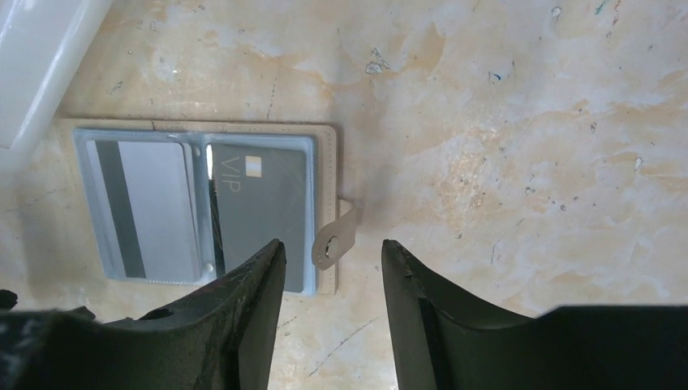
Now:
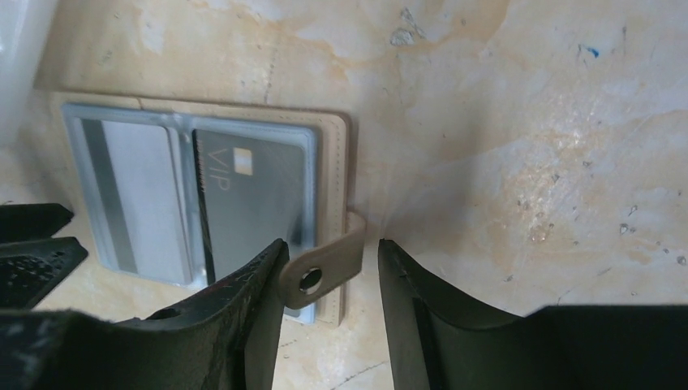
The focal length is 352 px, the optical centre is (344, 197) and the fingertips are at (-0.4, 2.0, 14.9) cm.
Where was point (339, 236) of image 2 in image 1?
[334, 219]
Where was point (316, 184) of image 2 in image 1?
[314, 180]
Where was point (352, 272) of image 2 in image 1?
[347, 249]
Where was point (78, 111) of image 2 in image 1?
[90, 135]
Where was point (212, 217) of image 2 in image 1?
[222, 217]
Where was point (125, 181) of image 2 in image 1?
[137, 194]
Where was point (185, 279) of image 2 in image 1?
[194, 276]
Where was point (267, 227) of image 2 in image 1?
[273, 221]
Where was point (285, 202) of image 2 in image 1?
[290, 197]
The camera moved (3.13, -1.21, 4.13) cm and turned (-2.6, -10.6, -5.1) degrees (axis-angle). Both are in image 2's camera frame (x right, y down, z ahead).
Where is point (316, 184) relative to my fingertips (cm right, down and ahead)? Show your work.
Same point in image 1: (314, 180)
Lens distortion: small
Corrected for the turn = (314, 180) rotated by (2.6, 10.6, 5.1) degrees = (382, 164)
Shift in x = 382 - 316 = 66 px
Pixels from centre = 382 - 344 = 38 px
Depth = (focal length × move right - pixels from centre × move ahead) / shift = (352 × 3.13 - 38 × 4.13) / 66 = (1101.76 - 156.94) / 66 = 944.82 / 66 = 14.3 cm
Right of the camera = (x - centre x) × depth / focal length = (316 - 344) × 14.3 / 352 = -1.1 cm
Down from the camera = (y - centre y) × depth / focal length = (184 - 197) × 14.3 / 352 = -0.5 cm
Offset = (right, down, depth) - fingertips = (-1.1, -0.5, 14.3) - (-0.4, 2.0, 14.9) = (-0.7, -2.5, -0.6) cm
Between the fingers? no
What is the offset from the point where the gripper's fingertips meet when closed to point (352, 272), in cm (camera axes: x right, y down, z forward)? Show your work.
Same point in image 1: (347, 249)
Lens distortion: small
Corrected for the turn = (347, 249) rotated by (2.6, 10.6, 5.1) degrees = (409, 237)
Shift in x = 409 - 352 = 57 px
Pixels from centre = 409 - 344 = 65 px
Depth = (focal length × move right - pixels from centre × move ahead) / shift = (352 × 3.13 - 65 × 4.13) / 57 = (1101.76 - 268.45) / 57 = 833.31 / 57 = 14.6 cm
Right of the camera = (x - centre x) × depth / focal length = (352 - 344) × 14.6 / 352 = 0.3 cm
Down from the camera = (y - centre y) × depth / focal length = (272 - 197) × 14.6 / 352 = 3.1 cm
Offset = (right, down, depth) - fingertips = (0.3, 3.1, 14.6) - (-0.4, 2.0, 14.9) = (0.7, 1.1, -0.3) cm
Between the fingers? yes
